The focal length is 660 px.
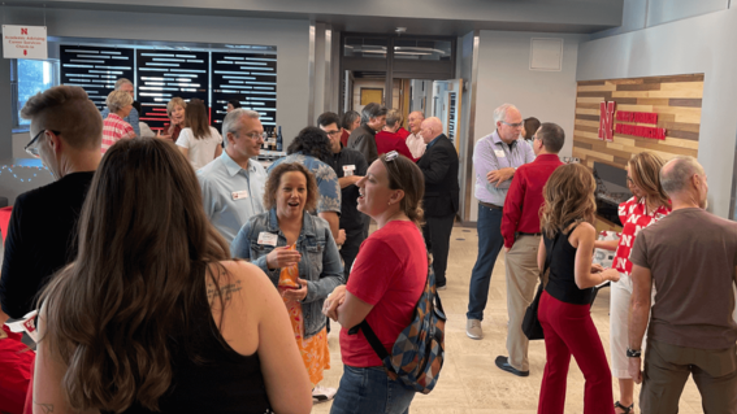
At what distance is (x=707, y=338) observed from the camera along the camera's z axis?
2575mm

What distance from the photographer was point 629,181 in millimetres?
3461

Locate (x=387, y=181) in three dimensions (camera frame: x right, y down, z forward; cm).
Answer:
(7, -9, 226)

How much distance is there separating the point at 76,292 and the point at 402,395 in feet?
4.22

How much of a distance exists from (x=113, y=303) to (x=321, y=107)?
8616mm

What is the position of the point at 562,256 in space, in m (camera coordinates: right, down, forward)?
(0.93, 0.24, 3.14)

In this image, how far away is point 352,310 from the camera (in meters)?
2.12

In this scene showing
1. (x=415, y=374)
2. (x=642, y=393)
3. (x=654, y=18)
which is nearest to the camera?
(x=415, y=374)

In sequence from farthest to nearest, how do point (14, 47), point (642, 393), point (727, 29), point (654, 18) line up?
point (14, 47) → point (654, 18) → point (727, 29) → point (642, 393)

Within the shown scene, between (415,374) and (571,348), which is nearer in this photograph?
(415,374)

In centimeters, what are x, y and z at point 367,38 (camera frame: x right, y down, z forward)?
(-2, -277, 1070)

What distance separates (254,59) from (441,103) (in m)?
3.45

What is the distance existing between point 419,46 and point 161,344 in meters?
10.1

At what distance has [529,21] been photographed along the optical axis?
8.18 metres

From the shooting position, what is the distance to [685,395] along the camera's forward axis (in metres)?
4.09

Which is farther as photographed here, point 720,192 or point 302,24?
point 302,24

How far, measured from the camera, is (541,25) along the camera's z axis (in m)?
8.45

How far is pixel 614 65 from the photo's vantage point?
774 centimetres

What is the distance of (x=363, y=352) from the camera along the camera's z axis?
2.16m

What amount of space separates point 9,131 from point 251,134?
25.1 ft

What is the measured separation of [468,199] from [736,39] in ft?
16.5

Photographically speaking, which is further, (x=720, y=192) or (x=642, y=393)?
(x=720, y=192)

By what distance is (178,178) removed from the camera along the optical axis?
1.19m
